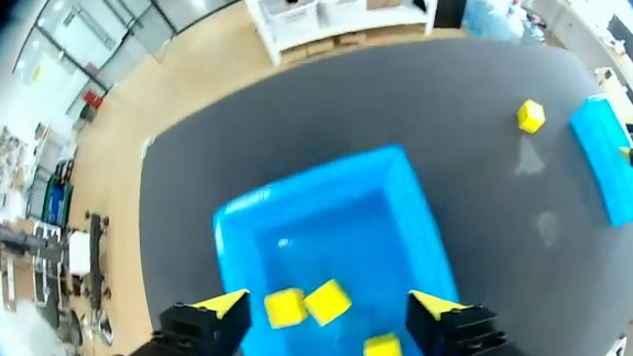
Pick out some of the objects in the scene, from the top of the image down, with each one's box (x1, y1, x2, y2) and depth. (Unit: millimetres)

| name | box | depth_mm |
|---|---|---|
| cardboard box | [337, 31, 367, 45] | 1200 |
| cardboard box | [306, 37, 335, 56] | 1238 |
| yellow cube | [305, 279, 351, 326] | 192 |
| yellow cube | [264, 288, 307, 328] | 195 |

